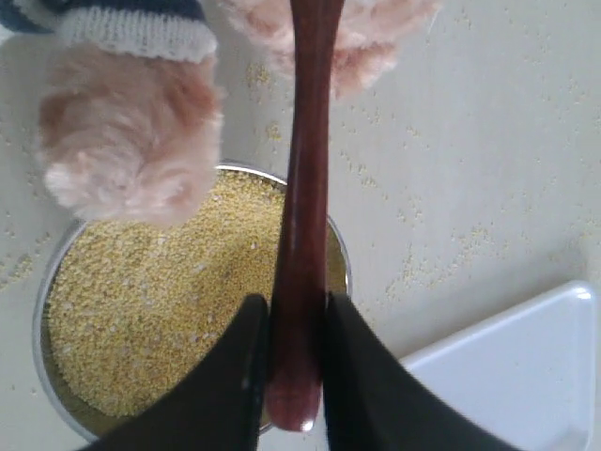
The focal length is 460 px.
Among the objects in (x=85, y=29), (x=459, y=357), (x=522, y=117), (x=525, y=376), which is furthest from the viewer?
(x=525, y=376)

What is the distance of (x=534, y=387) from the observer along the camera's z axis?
408 mm

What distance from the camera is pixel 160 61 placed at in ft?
0.41

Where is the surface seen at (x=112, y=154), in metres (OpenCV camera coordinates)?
(-0.045, -0.012, 0.111)

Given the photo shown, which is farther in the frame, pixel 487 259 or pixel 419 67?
pixel 487 259

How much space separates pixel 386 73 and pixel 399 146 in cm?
4.7

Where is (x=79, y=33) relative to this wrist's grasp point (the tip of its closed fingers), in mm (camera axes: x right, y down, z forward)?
(-57, -78, 3)

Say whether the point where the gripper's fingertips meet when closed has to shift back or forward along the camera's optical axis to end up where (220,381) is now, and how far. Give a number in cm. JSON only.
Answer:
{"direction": "back", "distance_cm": 4.3}

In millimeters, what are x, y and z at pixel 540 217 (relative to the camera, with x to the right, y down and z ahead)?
(192, 9, 371)

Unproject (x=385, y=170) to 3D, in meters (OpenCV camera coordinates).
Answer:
(0.057, -0.023, 0.302)

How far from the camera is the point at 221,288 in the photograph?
0.786 ft

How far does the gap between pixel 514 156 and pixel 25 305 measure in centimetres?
32.8

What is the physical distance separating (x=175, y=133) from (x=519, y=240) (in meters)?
0.33

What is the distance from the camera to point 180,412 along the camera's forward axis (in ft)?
0.22

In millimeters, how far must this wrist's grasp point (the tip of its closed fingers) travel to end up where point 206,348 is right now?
128

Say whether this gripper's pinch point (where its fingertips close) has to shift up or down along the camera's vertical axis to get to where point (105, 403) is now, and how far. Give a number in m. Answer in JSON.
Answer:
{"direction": "down", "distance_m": 0.055}

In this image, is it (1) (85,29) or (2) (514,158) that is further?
(2) (514,158)

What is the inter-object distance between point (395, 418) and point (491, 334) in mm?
343

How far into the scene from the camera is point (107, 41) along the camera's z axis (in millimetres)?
123

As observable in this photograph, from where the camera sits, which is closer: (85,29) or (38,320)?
(85,29)

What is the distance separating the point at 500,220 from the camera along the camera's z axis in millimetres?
354

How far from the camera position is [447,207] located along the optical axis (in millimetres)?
330

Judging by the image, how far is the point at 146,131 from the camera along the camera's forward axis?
112mm

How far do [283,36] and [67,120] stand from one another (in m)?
0.08

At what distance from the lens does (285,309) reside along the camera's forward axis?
0.11 meters

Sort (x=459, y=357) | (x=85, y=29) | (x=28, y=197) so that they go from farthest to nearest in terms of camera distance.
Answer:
1. (x=459, y=357)
2. (x=28, y=197)
3. (x=85, y=29)

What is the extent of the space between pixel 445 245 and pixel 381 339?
3.22 inches
